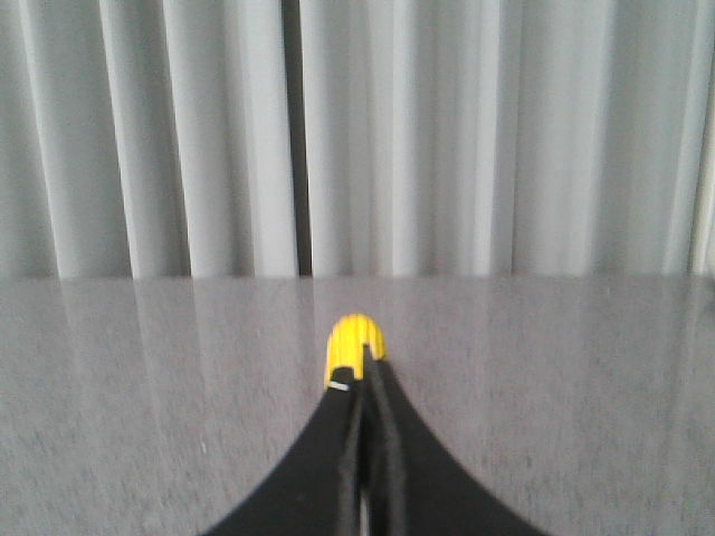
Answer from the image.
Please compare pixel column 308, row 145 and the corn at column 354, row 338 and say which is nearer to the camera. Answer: Should be the corn at column 354, row 338.
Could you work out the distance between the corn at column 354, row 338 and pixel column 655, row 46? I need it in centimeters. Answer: About 56.4 centimeters apart.
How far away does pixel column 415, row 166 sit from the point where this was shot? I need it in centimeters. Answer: Its depth is about 72.0 centimeters.
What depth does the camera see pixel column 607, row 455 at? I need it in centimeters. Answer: Pixel column 607, row 455 sits about 36.7 centimeters away.
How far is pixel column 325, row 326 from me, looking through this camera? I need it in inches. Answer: About 23.5 inches.
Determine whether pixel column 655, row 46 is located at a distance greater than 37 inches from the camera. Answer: nope
